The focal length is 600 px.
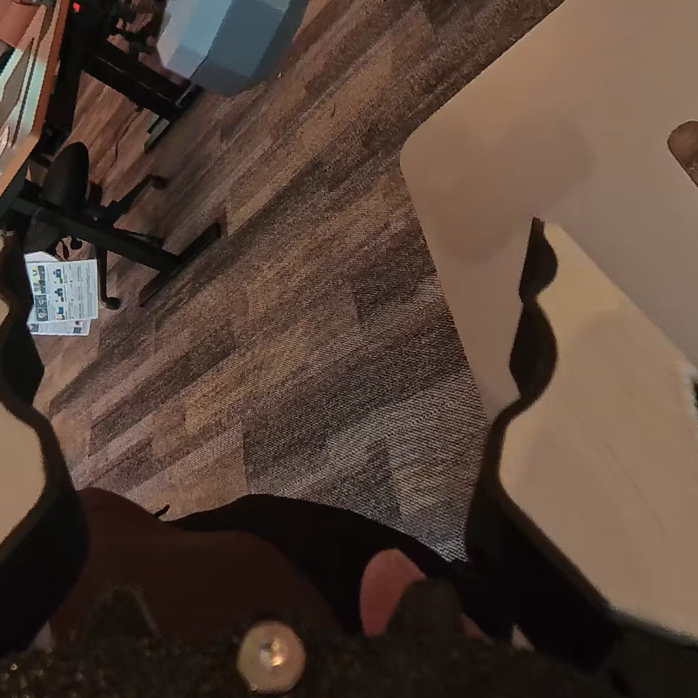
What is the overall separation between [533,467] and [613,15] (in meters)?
0.421

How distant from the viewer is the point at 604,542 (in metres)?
0.073

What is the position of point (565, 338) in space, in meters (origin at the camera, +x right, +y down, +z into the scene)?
(0.034, -0.003, 0.100)

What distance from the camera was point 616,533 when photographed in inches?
2.90

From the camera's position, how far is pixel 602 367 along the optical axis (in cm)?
9.6

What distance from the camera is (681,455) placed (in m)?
0.084

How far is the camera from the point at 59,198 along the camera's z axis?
231.5 cm

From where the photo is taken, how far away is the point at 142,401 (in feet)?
7.444

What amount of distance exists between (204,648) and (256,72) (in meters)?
0.141

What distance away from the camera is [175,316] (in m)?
2.293

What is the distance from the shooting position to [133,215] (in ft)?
9.621

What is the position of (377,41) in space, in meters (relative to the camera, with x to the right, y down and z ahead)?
(0.088, -1.026, 1.892)

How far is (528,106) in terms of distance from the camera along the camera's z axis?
1.381 feet

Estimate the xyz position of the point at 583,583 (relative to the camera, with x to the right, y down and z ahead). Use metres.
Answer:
(0.023, 0.023, 0.068)
